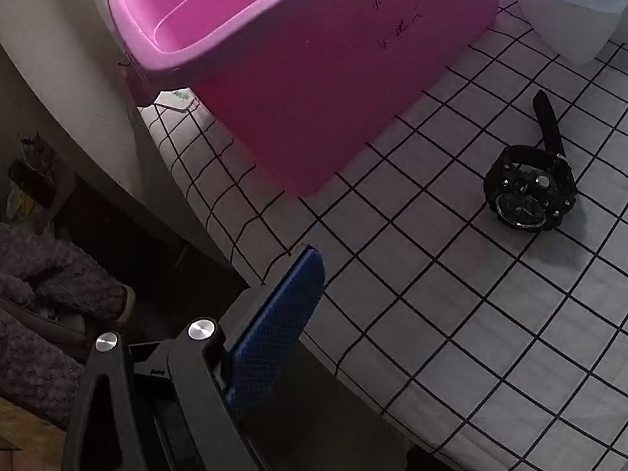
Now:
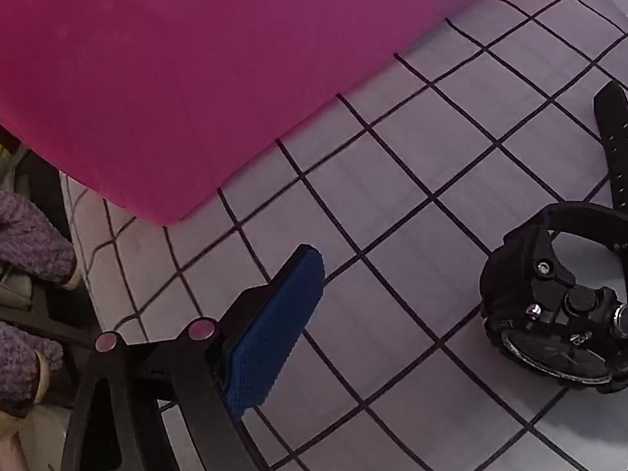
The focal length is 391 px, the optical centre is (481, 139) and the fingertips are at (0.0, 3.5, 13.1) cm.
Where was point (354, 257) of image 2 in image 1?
[420, 191]
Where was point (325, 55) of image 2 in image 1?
[391, 95]
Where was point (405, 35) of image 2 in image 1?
[427, 80]
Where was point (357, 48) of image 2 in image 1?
[405, 92]
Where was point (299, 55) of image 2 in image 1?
[381, 97]
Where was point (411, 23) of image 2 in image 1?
[430, 74]
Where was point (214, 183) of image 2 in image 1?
[333, 169]
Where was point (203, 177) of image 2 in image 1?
[326, 167]
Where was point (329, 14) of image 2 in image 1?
[395, 76]
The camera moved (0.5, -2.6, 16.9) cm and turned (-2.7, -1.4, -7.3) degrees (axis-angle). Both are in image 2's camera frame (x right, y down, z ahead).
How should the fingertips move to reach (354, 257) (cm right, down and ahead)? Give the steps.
In image 1: (420, 191)
Lens distortion: too large to triangulate
Estimated depth ≈ 14.5 cm
Right of the camera ≈ -5.0 cm
Down from the camera ≈ 4.7 cm
Offset = (right, down, depth) - fingertips = (-5.0, 4.7, 14.5) - (0.0, 3.5, 13.1) = (-5.0, 1.2, 1.4) cm
Between the fingers? maybe
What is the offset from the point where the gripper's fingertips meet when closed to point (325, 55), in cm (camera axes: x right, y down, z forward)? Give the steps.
In image 1: (391, 95)
Lens distortion: too large to triangulate
Estimated depth ≈ 15.4 cm
Right of the camera ≈ -6.6 cm
Down from the camera ≈ -3.6 cm
Offset = (right, down, depth) - fingertips = (-6.6, -3.6, 15.4) - (0.0, 3.5, 13.1) = (-6.6, -7.1, 2.3) cm
Between the fingers? no
